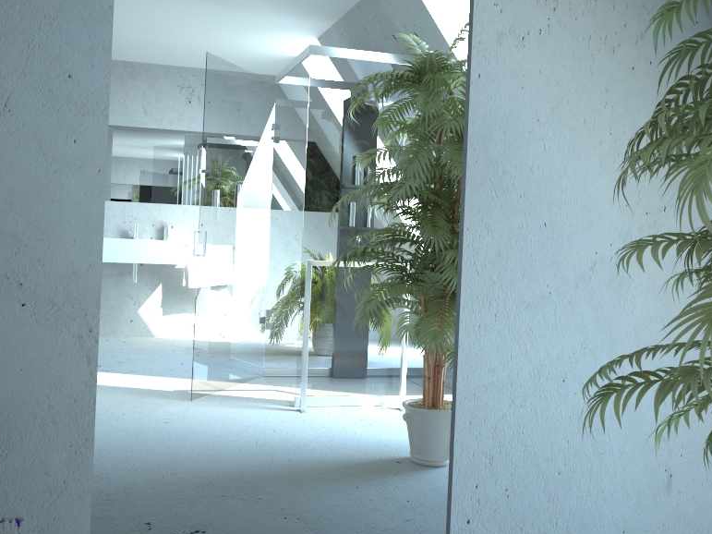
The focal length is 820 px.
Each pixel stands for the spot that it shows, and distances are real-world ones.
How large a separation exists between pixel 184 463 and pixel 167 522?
0.17 m

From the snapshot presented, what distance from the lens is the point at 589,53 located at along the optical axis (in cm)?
271

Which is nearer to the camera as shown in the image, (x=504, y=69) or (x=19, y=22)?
(x=19, y=22)

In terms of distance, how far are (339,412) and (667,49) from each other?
1651mm

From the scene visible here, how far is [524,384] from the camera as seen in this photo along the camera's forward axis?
270cm

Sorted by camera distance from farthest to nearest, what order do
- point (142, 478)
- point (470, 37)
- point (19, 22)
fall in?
1. point (470, 37)
2. point (142, 478)
3. point (19, 22)

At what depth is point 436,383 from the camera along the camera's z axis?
2.62 m

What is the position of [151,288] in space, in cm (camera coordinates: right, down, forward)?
(-59, 6, 235)

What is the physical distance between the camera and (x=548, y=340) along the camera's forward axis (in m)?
2.71

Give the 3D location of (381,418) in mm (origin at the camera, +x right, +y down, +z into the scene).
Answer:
(80, 473, 2577)

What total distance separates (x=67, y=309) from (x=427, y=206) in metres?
1.12

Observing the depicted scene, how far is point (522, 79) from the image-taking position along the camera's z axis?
264 centimetres

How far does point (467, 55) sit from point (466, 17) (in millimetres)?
124

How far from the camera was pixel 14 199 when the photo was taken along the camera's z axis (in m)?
2.22

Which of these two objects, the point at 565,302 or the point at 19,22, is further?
the point at 565,302

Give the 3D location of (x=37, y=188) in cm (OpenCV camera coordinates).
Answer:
(-88, -21, 223)

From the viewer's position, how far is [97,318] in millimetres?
2297

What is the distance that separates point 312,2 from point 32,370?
1.34 meters

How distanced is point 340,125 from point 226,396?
88 centimetres

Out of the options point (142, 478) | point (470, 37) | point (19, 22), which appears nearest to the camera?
point (19, 22)

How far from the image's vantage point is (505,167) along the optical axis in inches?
104

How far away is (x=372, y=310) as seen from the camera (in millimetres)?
2551

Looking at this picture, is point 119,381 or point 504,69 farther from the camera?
point 504,69
